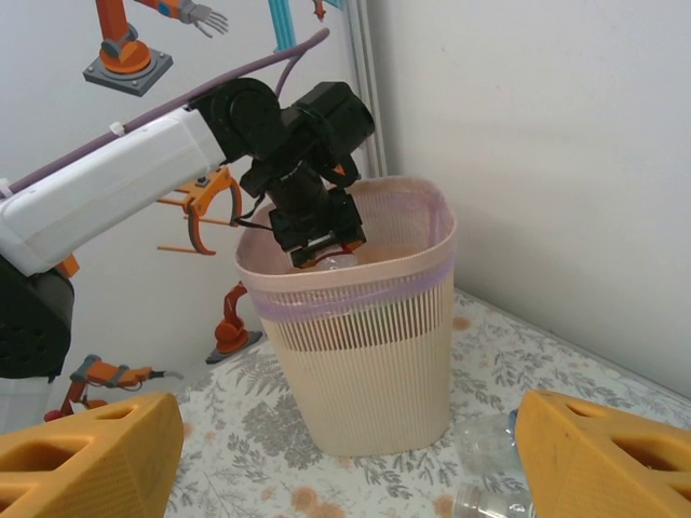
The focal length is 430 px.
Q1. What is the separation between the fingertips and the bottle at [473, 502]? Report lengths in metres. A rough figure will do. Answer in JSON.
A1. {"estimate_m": 0.44}

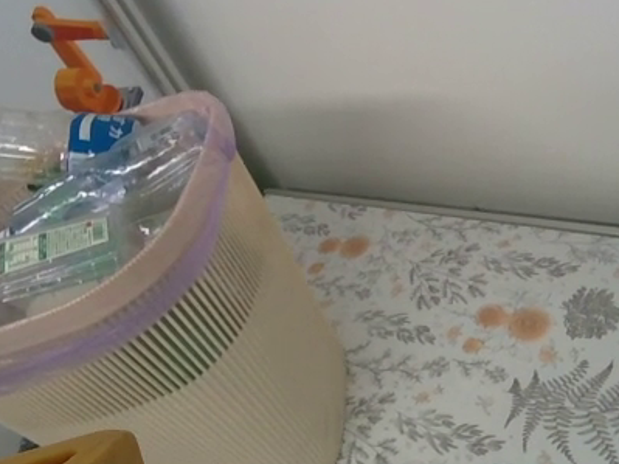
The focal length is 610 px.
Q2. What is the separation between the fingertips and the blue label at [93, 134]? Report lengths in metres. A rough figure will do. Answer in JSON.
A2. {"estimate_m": 0.45}

